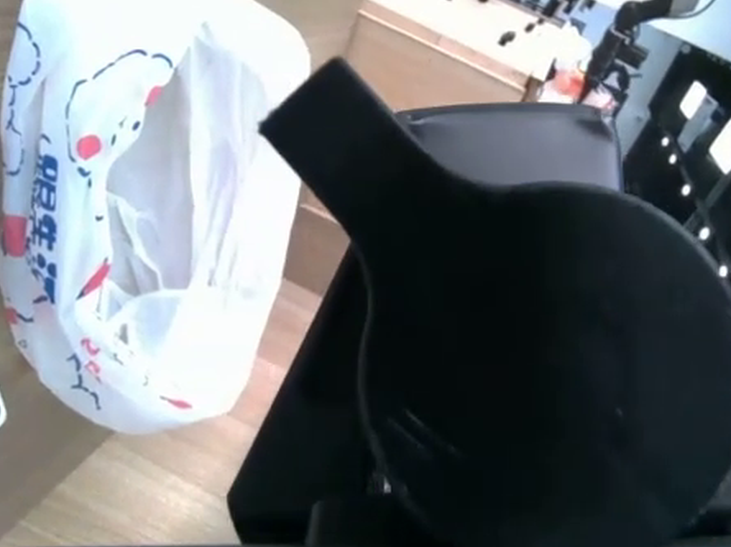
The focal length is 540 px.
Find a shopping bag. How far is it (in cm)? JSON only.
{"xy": [135, 252], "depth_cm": 47.0}
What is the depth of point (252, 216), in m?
0.47
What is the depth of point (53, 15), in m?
0.27
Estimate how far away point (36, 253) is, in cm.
31.2
